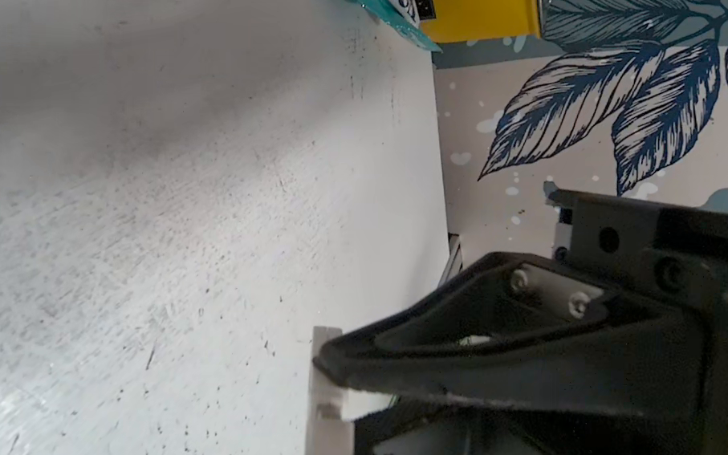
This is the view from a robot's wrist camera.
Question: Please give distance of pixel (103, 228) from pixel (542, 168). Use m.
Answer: 0.599 m.

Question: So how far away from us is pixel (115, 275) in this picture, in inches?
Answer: 7.4 in.

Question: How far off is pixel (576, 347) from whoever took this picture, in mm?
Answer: 120 mm.

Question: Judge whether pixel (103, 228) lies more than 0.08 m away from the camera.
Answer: Yes.

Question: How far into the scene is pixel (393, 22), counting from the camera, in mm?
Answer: 393 mm.

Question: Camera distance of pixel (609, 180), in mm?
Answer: 666 mm.

